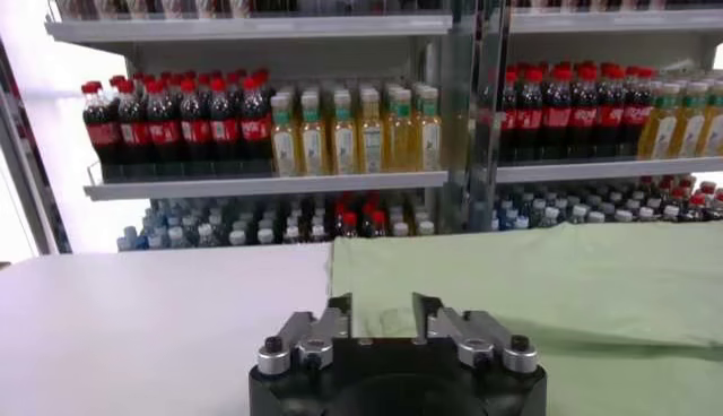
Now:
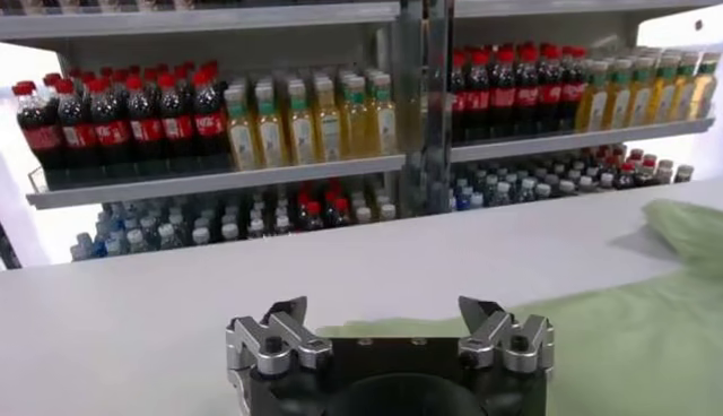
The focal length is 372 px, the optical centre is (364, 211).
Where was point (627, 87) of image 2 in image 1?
[701, 112]
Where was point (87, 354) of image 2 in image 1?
[102, 348]
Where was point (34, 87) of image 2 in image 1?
[100, 87]
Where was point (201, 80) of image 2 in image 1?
[250, 86]
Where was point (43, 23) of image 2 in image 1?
[114, 27]
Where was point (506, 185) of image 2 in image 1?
[555, 211]
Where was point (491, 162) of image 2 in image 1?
[540, 185]
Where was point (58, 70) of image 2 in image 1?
[124, 73]
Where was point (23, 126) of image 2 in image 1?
[87, 122]
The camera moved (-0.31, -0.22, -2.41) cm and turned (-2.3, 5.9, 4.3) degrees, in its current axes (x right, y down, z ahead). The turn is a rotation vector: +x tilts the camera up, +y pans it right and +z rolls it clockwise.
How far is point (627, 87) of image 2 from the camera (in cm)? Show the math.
Same point in image 1: (701, 112)
Lens distortion: small
With the camera's turn undone = (701, 112) rotated by (2.3, -5.9, -4.3) degrees = (632, 82)
Disparity in x = 632 - 627 = 5 px, too small to triangulate
Depth ≈ 105.1 cm
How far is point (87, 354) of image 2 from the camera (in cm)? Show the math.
Same point in image 1: (102, 348)
Lens distortion: small
With the camera's turn undone = (102, 348) rotated by (2.3, -5.9, -4.3) degrees = (57, 364)
Disparity in x = 57 - 87 = -30 px
Pixels from centre = 57 - 364 = -307 px
Depth = (focal length × move right - pixels from centre × move ahead) / disparity = (372 × (-0.31) - (-307) × (-2.41)) / (-30) = (-115.32 - 739.87) / (-30) = -855.19 / (-30) = 28.5 cm
